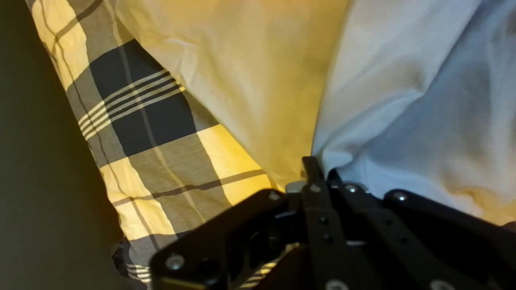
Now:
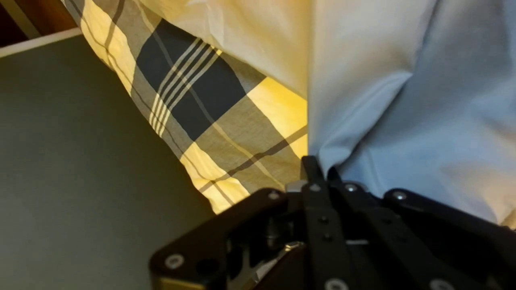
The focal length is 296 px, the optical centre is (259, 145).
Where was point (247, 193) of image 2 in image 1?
[165, 218]
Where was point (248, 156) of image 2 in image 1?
[179, 184]
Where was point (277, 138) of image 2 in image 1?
[213, 177]
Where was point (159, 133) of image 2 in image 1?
[86, 136]
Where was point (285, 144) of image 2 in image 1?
[218, 184]
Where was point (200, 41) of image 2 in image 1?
[167, 73]
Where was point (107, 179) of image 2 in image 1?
out of view
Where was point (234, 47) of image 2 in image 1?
[198, 90]
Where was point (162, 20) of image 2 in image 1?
[133, 40]
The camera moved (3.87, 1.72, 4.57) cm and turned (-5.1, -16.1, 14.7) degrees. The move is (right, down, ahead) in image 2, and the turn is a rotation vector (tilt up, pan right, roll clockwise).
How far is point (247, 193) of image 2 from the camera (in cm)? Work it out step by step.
Match in image 1: (165, 218)
Lens distortion: small
Corrected for the turn = (165, 218) rotated by (5.1, 16.1, -14.7) degrees = (268, 198)
Disparity in x = 268 - 247 = 21 px
Pixels from centre = 268 - 259 = 9 px
Depth = (focal length * move right - pixels from centre * move ahead) / disparity = (296 * 3.87 - 9 * 4.57) / 21 = (1145.52 - 41.13) / 21 = 1104.39 / 21 = 52.6 cm
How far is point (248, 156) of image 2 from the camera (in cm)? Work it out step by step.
Match in image 1: (179, 184)
Lens distortion: small
Corrected for the turn = (179, 184) rotated by (5.1, 16.1, -14.7) degrees = (272, 165)
Disparity in x = 272 - 248 = 24 px
Pixels from centre = 272 - 259 = 13 px
Depth = (focal length * move right - pixels from centre * move ahead) / disparity = (296 * 3.87 - 13 * 4.57) / 24 = (1145.52 - 59.41) / 24 = 1086.11 / 24 = 45.3 cm
